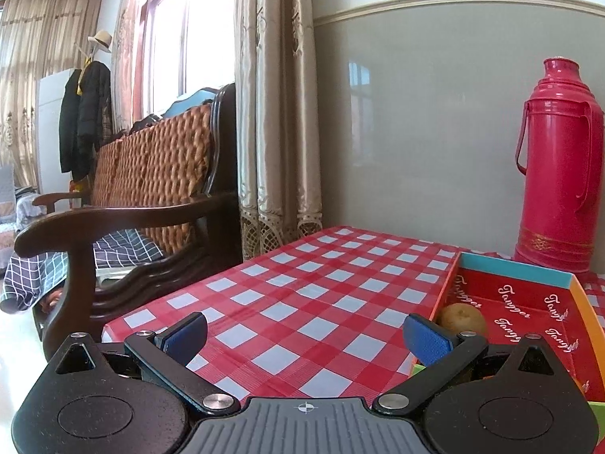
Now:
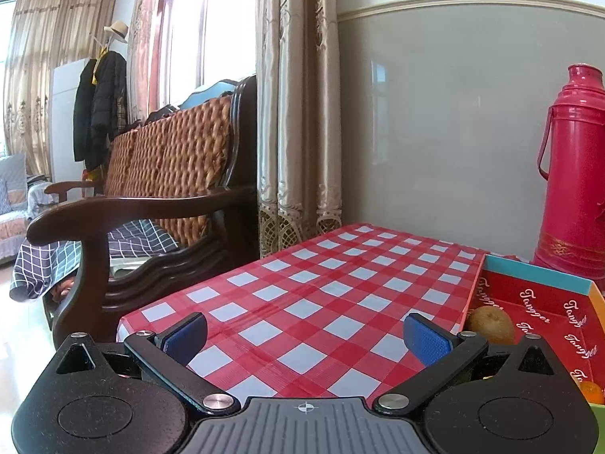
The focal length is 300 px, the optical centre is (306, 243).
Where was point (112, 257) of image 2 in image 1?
[99, 267]
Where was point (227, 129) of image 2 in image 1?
[208, 137]
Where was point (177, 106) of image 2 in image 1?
[160, 115]
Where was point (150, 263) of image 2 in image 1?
[136, 272]
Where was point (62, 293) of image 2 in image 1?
[51, 304]
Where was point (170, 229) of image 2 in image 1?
[155, 238]
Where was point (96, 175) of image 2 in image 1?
[83, 186]
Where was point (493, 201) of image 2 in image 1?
[472, 199]
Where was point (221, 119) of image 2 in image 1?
[202, 127]
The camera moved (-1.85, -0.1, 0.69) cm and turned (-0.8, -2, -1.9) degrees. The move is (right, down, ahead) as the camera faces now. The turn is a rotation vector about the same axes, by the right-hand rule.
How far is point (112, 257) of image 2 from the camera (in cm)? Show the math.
In image 1: (99, 267)
Lens distortion: too large to triangulate
Depth ≈ 69.0 cm
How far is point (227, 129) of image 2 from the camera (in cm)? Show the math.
In image 1: (208, 137)
Lens distortion: too large to triangulate
Depth ≈ 77.3 cm
